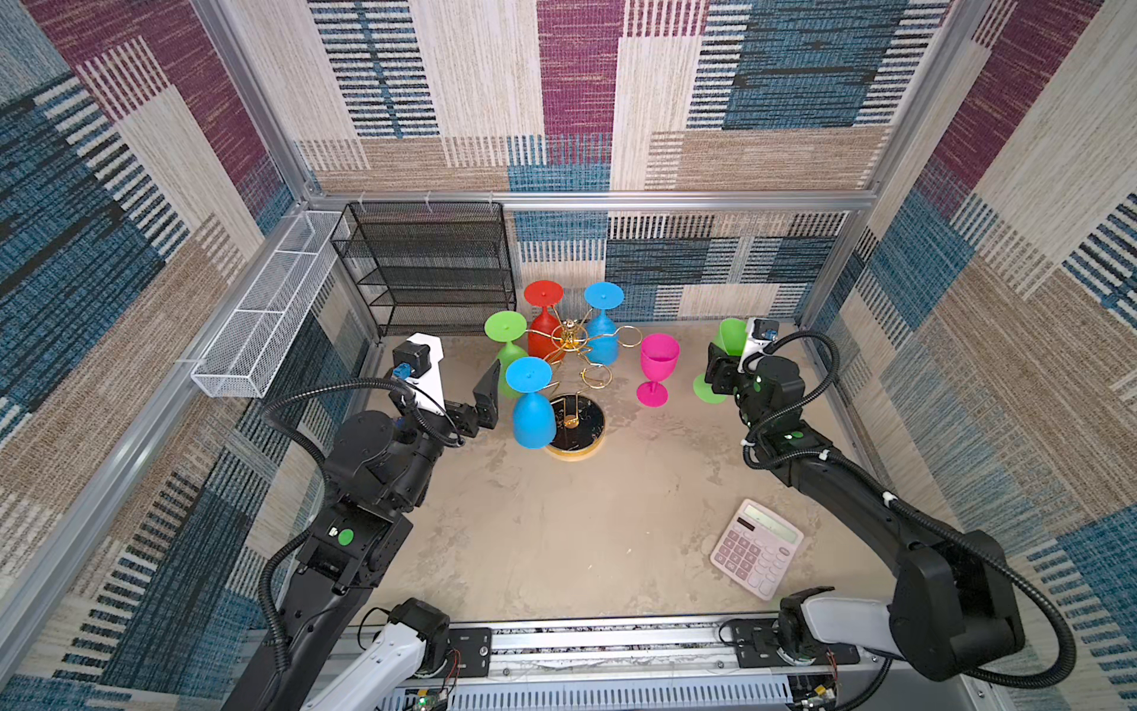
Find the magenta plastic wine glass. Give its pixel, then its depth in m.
(659, 354), 0.956 m
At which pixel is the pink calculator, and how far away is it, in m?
(755, 535), 0.845 m
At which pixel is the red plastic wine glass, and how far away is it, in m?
(544, 338), 0.797 m
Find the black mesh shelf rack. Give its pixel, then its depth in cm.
(398, 257), 109.0 cm
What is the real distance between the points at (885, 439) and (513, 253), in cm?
93.3
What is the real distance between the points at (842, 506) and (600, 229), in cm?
75.3
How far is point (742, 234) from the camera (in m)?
1.07
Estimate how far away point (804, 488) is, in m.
0.59
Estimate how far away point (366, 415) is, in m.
0.44
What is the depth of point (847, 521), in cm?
53.6
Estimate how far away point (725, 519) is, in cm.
88.9
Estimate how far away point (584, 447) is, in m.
0.98
